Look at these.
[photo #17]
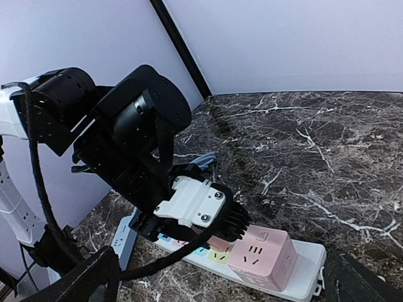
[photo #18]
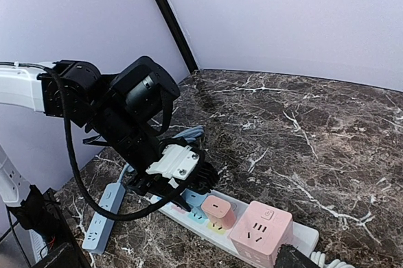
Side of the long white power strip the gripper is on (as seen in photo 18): left
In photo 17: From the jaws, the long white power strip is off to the right as seen in the photo.
